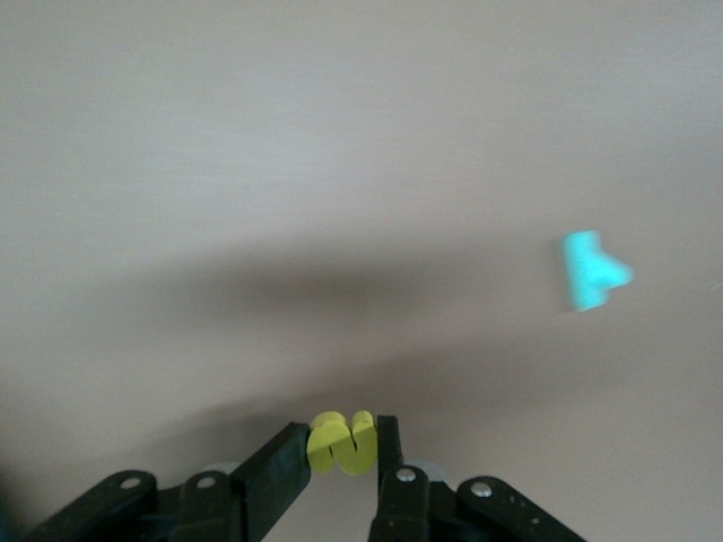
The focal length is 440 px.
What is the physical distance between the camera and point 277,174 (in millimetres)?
174

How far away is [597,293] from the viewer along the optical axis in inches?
7.67

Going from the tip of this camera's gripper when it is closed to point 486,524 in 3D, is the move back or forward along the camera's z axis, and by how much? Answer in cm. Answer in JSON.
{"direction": "back", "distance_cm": 6.5}

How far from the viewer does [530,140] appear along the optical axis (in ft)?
0.615

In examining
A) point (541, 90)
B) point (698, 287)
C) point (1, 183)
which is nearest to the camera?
point (1, 183)

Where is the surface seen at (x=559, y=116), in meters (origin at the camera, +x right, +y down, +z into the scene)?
(0.084, -0.069, 0.188)

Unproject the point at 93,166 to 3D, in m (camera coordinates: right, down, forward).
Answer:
(-0.103, -0.041, 0.164)

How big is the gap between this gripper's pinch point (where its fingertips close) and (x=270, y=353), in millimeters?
45

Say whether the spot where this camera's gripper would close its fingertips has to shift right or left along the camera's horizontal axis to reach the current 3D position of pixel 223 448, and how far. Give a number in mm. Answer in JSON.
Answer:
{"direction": "left", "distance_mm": 50}

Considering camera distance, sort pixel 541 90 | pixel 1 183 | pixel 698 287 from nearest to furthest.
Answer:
pixel 1 183 < pixel 541 90 < pixel 698 287

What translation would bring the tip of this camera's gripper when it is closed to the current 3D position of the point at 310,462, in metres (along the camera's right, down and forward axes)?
(-0.009, 0.002, -0.014)

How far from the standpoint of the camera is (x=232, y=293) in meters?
0.177

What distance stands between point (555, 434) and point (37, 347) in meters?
0.226

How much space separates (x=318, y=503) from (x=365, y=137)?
0.159m

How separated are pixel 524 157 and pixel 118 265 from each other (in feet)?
0.566

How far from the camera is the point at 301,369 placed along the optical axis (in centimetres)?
18.5

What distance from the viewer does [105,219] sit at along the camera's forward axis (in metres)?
0.167

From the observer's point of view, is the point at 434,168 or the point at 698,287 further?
the point at 698,287

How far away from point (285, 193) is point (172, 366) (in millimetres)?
84

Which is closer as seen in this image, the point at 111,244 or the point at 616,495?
the point at 111,244

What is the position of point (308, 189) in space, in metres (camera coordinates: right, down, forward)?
(-0.023, -0.035, 0.176)

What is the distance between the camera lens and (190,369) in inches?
7.01

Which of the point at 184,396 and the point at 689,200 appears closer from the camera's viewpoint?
the point at 184,396

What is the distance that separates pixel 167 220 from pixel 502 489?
14.7cm

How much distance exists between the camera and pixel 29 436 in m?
0.172

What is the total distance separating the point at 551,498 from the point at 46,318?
237mm

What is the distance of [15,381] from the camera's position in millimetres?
169
